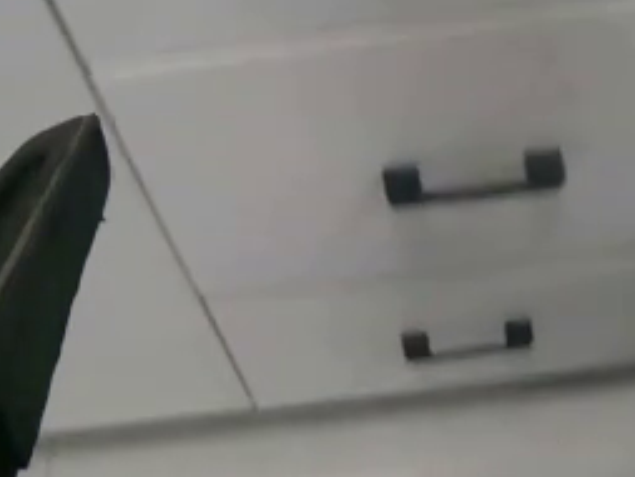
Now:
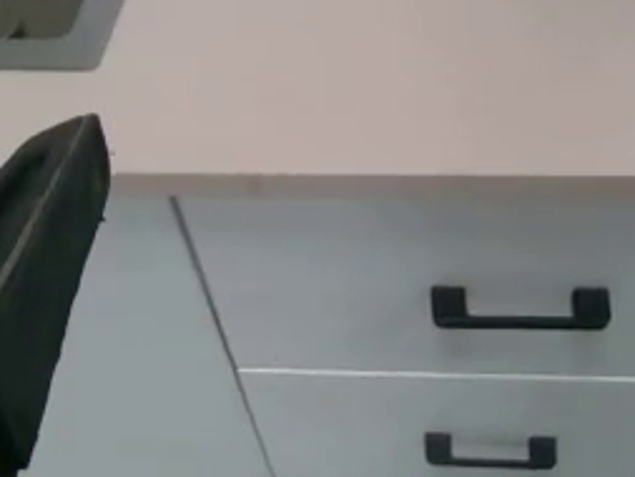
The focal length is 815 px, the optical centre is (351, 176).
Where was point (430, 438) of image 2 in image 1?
[390, 174]
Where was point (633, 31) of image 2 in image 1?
out of view
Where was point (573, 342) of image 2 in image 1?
out of view
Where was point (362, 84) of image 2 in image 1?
out of view
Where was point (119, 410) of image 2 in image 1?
out of view
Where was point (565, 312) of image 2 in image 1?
out of view
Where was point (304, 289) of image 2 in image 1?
out of view
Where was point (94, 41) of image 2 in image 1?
out of view
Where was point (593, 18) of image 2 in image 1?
out of view
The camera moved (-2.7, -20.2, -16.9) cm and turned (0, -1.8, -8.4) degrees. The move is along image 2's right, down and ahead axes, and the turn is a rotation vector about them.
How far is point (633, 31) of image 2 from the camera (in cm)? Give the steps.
Match in image 1: out of view, so can't triangulate
Estimated depth ≈ 38.6 cm
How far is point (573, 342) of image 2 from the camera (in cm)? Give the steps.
Match in image 1: out of view, so can't triangulate
Estimated depth ≈ 49.6 cm
